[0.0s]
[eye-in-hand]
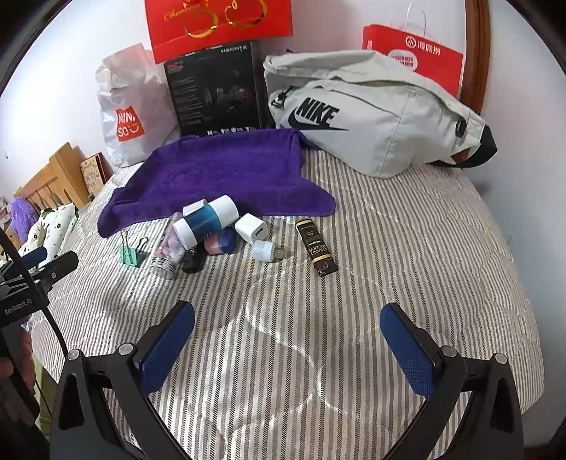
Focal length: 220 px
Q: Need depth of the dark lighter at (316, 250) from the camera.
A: 243 mm.
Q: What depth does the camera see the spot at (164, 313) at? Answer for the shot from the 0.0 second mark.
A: 209 mm.
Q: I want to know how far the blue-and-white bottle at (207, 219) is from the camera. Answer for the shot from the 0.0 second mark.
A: 234 mm.
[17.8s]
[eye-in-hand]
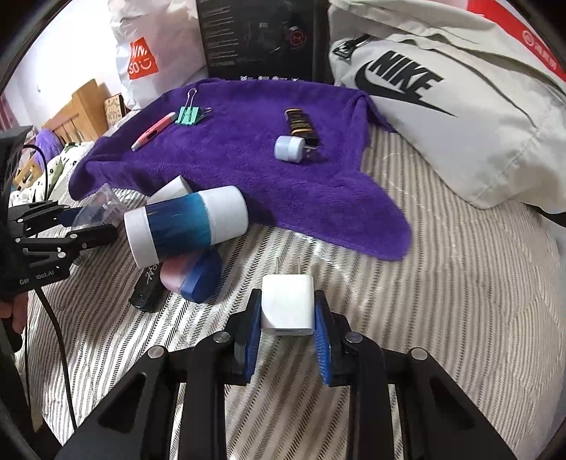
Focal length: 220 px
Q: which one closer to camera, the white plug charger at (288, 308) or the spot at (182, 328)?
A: The white plug charger at (288, 308).
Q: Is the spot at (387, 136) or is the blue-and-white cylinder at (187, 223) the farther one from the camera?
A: The spot at (387, 136).
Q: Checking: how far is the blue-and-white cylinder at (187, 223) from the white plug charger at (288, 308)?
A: 72 mm.
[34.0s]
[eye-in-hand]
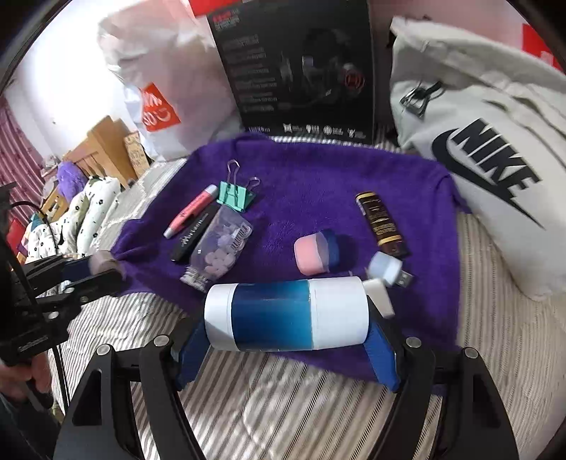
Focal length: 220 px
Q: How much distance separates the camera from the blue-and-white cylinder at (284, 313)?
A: 93 mm.
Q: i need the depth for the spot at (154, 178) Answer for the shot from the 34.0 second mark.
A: 352 mm.
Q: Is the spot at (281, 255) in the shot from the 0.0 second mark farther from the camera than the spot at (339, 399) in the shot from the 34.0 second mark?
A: Yep.
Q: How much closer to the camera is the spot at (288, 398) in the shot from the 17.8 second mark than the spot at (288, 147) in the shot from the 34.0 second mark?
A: 147 mm.
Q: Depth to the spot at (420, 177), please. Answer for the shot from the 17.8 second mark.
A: 187 mm.
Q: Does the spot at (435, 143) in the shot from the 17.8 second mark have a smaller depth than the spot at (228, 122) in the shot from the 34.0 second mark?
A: Yep.
